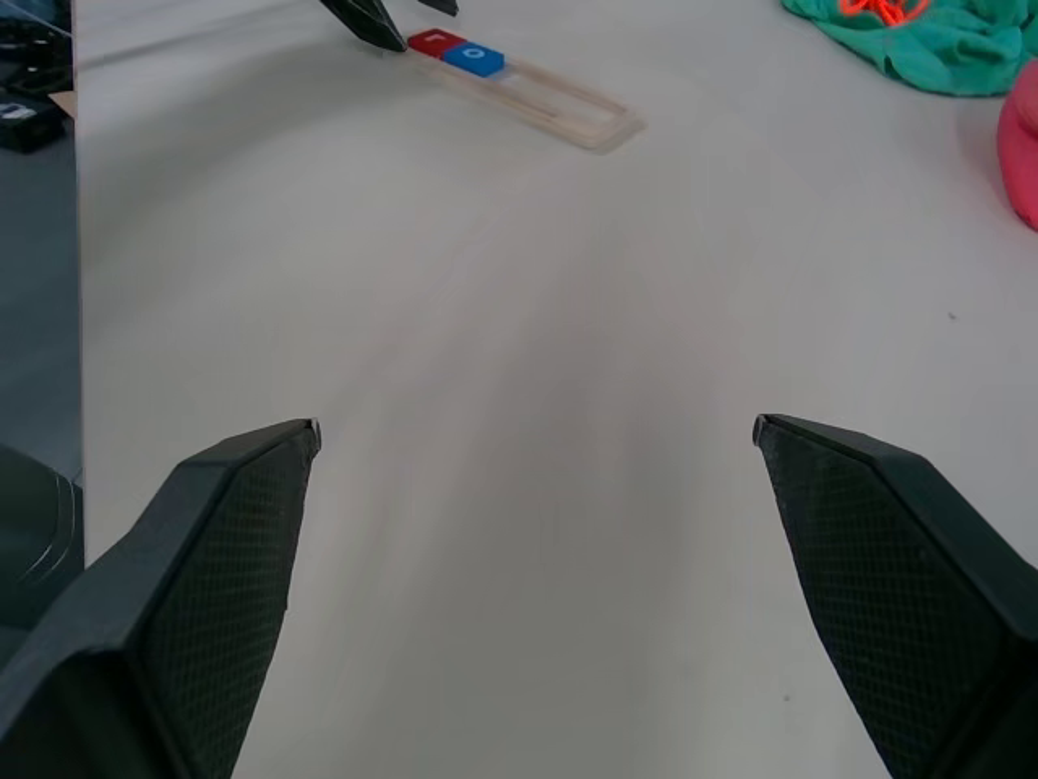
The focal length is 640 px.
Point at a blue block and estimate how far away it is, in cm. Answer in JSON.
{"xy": [474, 57], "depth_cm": 43.3}
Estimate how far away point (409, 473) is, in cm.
21.1
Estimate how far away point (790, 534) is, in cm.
9.4
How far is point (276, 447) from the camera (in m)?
0.086
